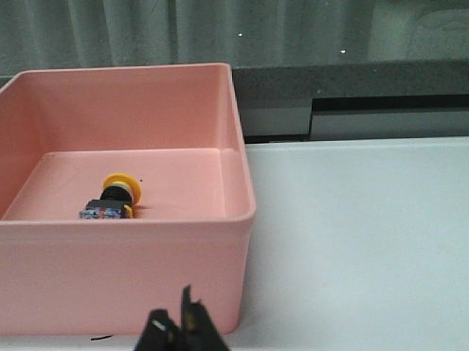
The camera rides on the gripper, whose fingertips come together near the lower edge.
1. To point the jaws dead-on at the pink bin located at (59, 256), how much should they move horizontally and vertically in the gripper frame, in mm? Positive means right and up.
[-71, -50]
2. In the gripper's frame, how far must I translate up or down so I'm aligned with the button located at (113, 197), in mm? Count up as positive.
-62
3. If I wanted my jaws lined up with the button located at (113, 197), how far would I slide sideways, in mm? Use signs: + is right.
-57
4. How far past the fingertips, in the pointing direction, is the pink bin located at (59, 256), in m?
0.155
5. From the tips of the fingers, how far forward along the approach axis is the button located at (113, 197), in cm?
30.5
